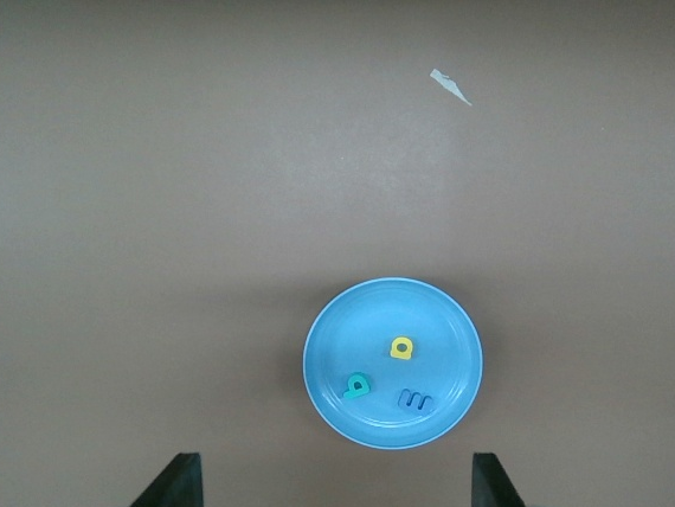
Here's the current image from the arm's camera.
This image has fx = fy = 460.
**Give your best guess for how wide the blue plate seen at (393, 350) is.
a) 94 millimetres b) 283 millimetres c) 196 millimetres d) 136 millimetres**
c) 196 millimetres

